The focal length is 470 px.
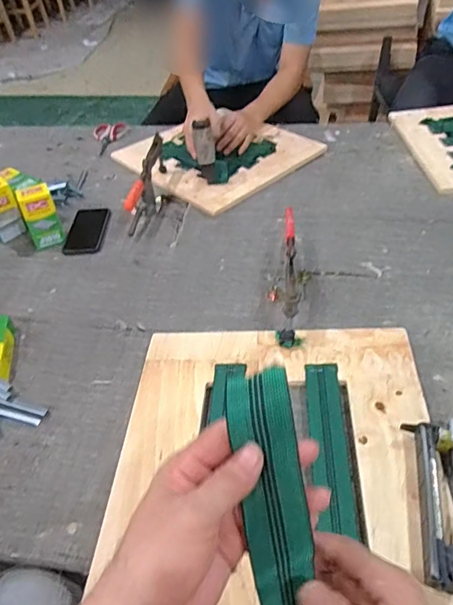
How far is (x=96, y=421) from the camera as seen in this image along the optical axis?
0.67m

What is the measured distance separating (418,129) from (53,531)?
120.7cm

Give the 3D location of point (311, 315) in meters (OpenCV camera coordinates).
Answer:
(0.144, 0.021, 0.789)

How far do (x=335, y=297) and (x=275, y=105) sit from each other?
2.432 ft

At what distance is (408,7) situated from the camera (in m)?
1.78

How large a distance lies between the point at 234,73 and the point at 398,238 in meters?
0.87

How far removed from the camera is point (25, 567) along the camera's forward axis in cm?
54.3

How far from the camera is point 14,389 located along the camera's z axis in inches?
27.88

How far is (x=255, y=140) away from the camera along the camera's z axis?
124.8 centimetres

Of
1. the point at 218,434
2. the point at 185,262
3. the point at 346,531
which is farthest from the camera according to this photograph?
the point at 185,262

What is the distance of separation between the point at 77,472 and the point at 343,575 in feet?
1.20

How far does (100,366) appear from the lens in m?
0.74

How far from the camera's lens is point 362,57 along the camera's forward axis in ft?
6.24

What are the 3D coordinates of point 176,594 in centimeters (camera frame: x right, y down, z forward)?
(-3.0, 17.2, 27.6)

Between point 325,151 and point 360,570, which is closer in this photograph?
point 360,570

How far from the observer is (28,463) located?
628 mm

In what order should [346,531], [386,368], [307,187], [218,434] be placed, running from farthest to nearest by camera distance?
[307,187] > [386,368] > [346,531] > [218,434]

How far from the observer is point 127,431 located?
64.1 cm

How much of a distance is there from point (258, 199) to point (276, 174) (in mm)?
115

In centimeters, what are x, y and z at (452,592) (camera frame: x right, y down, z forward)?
(22.2, 28.5, 46.0)

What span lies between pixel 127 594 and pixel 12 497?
0.40 m

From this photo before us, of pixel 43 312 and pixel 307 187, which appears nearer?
pixel 43 312

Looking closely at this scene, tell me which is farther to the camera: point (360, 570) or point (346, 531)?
point (346, 531)
